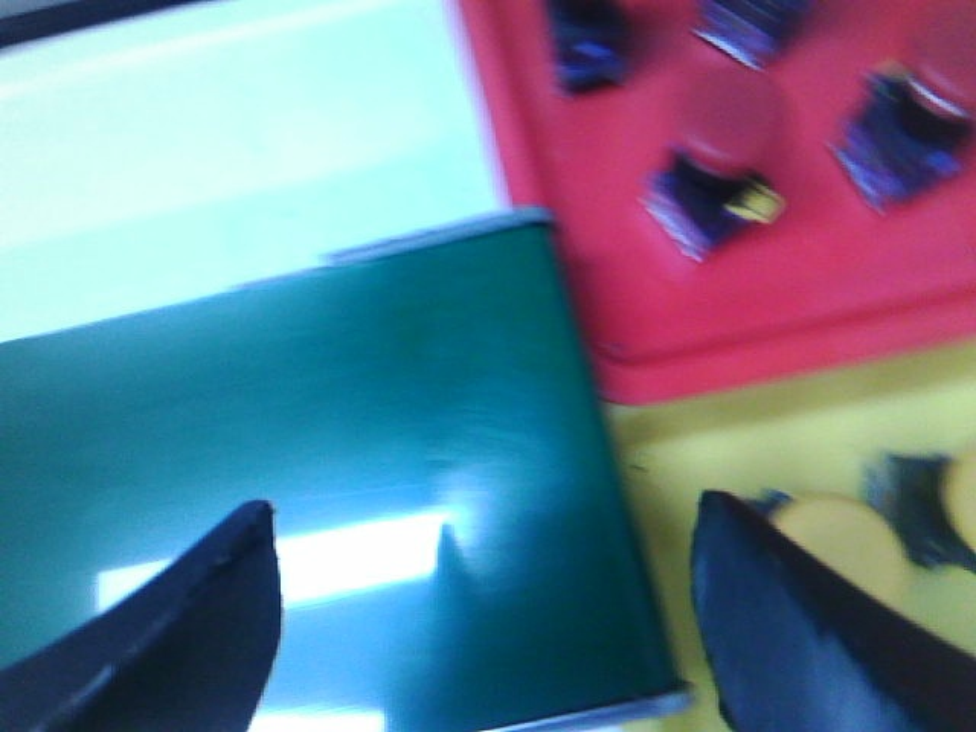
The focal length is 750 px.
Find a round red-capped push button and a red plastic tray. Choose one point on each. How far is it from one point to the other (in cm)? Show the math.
Round red-capped push button: at (734, 110), depth: about 24.8 cm
Red plastic tray: at (842, 282), depth: about 30.9 cm
Difference across the image: about 8.2 cm
Depth difference = 30.9 - 24.8 = 6.1 cm
Distance = sqrt(difference across the image^2 + depth difference^2) = sqrt(8.2^2 + 6.1^2) = 10.2 cm
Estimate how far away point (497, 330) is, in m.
0.246
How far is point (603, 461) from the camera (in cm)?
23.5
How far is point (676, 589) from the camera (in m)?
0.287
